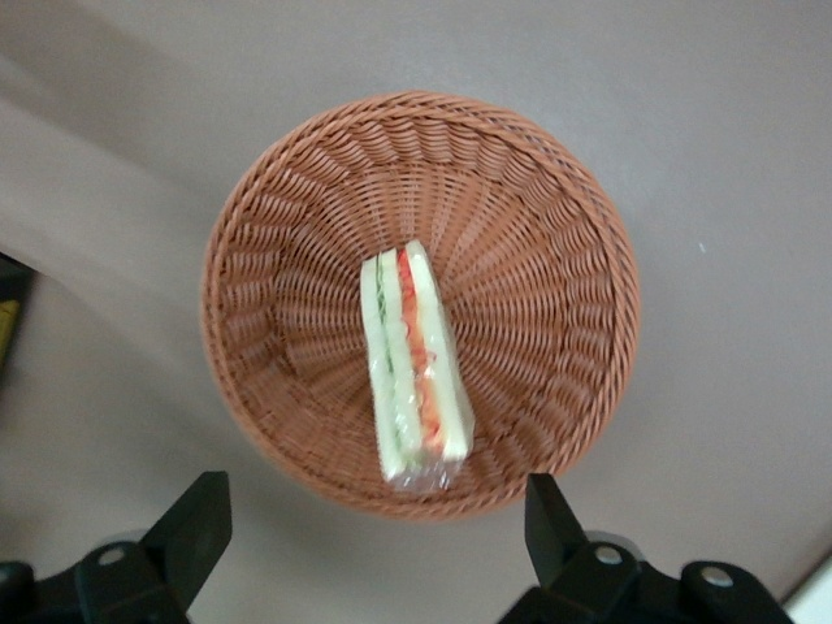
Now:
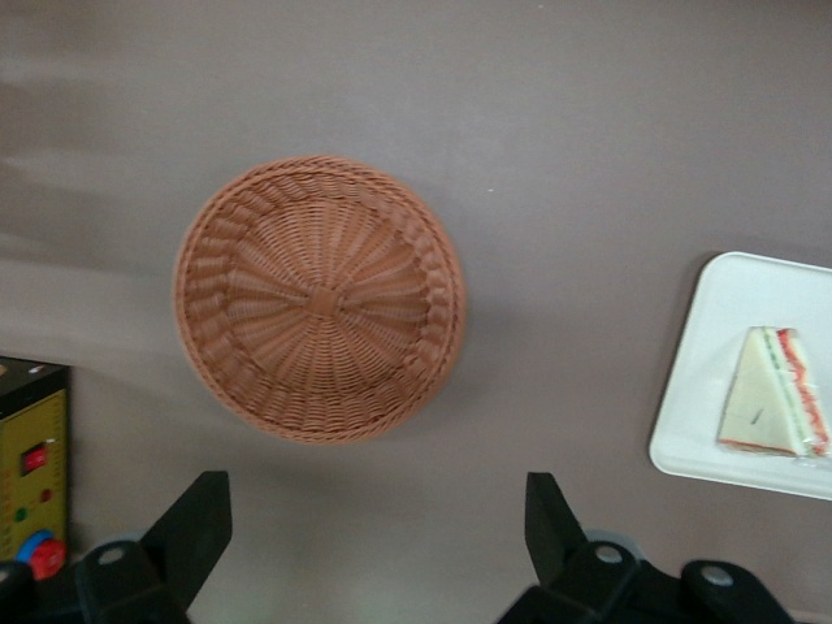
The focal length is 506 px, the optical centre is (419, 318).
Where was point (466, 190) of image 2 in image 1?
[670, 235]
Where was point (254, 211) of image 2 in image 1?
[369, 155]
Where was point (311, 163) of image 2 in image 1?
[489, 117]
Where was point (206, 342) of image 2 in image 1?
[234, 314]
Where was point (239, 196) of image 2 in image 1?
[361, 128]
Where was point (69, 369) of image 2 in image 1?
[35, 276]
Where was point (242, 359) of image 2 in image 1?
[273, 348]
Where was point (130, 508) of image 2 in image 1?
[57, 478]
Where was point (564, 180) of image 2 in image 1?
[811, 271]
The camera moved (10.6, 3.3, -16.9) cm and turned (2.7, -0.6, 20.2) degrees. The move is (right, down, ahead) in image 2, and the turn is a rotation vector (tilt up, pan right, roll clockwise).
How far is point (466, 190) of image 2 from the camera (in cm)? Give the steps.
Same point in image 1: (670, 235)
Lens distortion: small
Without the rotation = (670, 235) rotated by (-2.7, 0.6, -20.2) degrees = (634, 177)
Parallax in x = 634 - 466 = 168 px
Pixels from centre = 634 - 419 = 215 px
Depth = (focal length × move right - pixels from centre × move ahead) / parallax = (506 × 10.6 - 215 × (-16.9)) / 168 = (5363.6 - (-3633.5)) / 168 = 8997.1 / 168 = 53.6 cm
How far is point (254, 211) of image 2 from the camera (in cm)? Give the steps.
Same point in image 1: (369, 155)
Lens distortion: small
Without the rotation = (369, 155) rotated by (-2.7, 0.6, -20.2) degrees = (327, 207)
Parallax in x = 327 - 254 = 73 px
Pixels from centre = 327 - 419 = -92 px
Depth = (focal length × move right - pixels from centre × move ahead) / parallax = (506 × 10.6 - (-92) × (-16.9)) / 73 = (5363.6 - 1554.8) / 73 = 3808.8 / 73 = 52.2 cm
